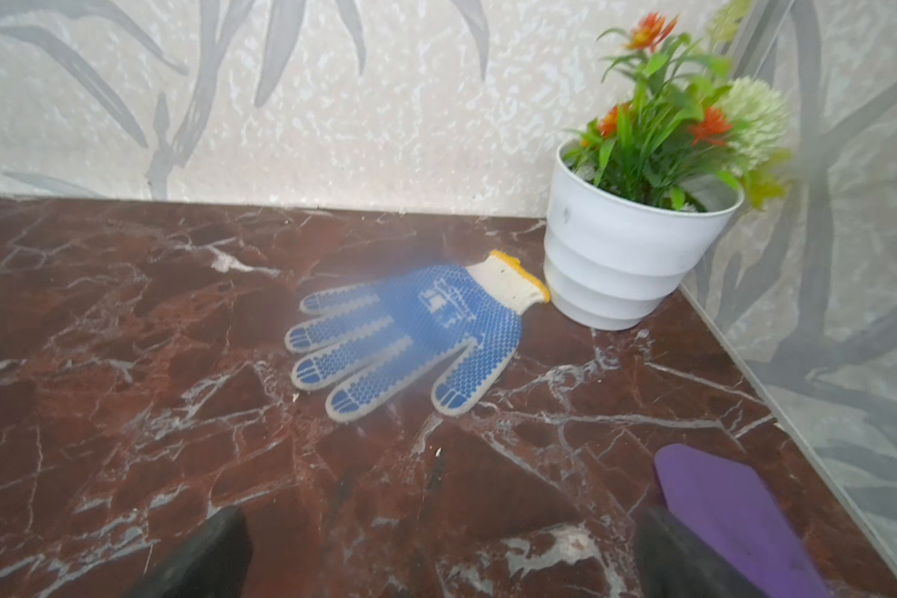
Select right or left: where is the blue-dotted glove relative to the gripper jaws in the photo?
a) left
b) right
a) left
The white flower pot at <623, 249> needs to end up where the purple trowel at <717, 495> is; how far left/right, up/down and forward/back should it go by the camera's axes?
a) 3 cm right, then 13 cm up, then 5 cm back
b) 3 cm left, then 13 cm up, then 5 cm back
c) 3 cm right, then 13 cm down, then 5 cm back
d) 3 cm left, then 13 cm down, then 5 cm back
c) 3 cm right, then 13 cm down, then 5 cm back
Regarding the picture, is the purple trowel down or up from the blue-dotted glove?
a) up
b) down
b) down
